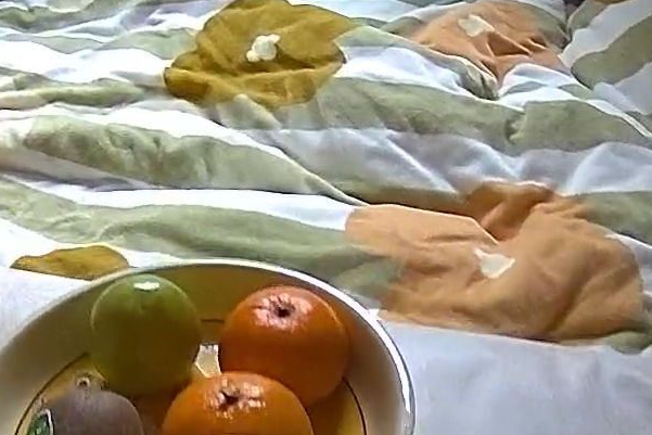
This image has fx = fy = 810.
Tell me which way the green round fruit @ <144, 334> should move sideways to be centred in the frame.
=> Right
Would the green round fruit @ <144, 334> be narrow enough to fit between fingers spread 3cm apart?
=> No
